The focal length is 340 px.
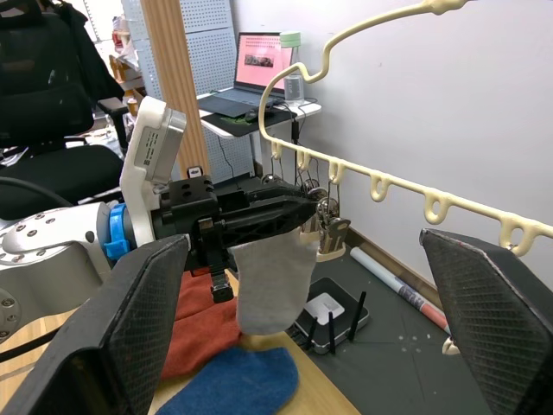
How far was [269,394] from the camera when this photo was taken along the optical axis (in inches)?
13.88

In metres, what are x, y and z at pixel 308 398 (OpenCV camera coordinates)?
(0.033, 0.204, 0.354)

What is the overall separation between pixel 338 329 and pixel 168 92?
2.699 feet

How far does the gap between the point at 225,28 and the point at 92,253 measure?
1.57m

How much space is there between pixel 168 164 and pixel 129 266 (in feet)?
0.45

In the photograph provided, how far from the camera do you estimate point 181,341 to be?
0.40 metres

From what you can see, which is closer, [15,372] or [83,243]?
[83,243]

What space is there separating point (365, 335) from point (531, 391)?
107.1cm

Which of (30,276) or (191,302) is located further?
(191,302)

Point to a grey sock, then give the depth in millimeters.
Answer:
[269,281], 306 millimeters

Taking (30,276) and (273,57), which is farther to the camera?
(273,57)

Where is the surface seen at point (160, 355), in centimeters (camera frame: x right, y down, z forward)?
(-2.8, 3.6, 8.0)

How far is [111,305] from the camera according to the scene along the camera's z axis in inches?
2.56

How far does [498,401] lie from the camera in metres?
0.07

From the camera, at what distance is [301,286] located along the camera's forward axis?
329 millimetres

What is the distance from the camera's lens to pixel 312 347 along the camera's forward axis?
1.00 meters

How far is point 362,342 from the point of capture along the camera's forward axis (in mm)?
1026

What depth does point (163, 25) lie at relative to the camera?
1.481 feet
